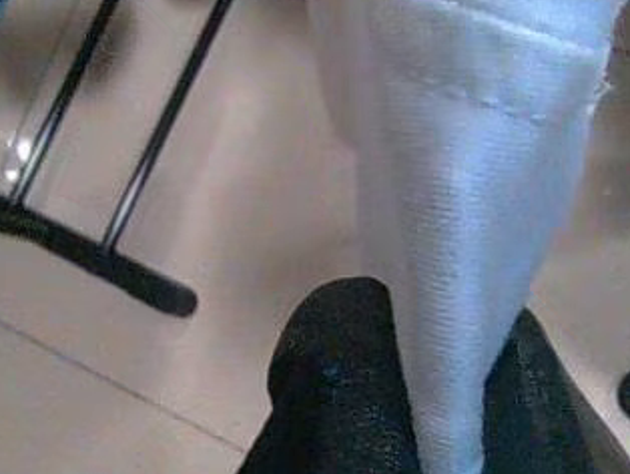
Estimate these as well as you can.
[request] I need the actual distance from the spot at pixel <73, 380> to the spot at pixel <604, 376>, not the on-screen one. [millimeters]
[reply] Looks like 567 millimeters.
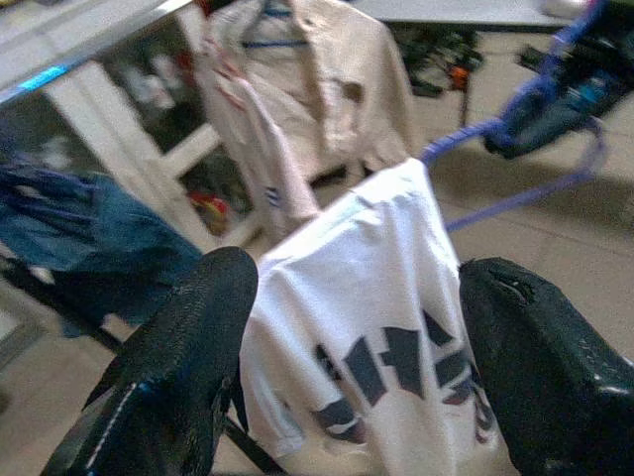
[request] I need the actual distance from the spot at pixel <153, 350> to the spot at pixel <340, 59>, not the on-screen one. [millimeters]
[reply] Looks like 759 millimeters.
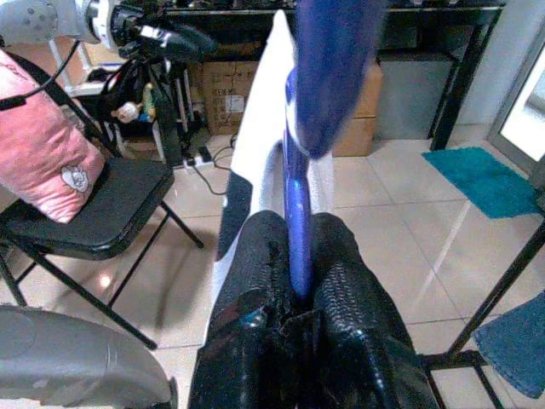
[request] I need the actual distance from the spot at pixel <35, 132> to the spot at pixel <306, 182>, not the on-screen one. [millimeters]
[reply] Looks like 939 millimeters.
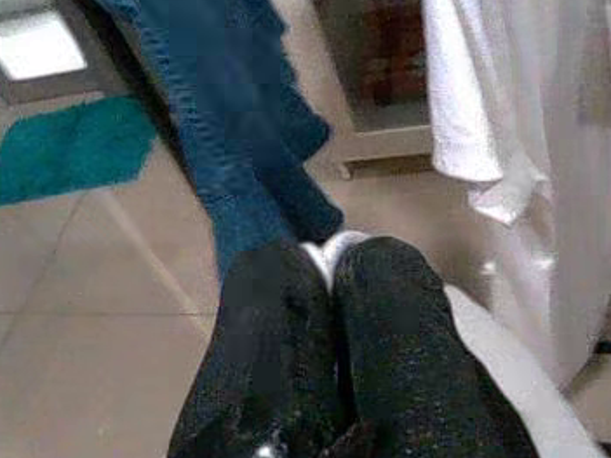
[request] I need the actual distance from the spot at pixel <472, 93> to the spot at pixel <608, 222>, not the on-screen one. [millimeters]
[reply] Looks like 348 millimeters.
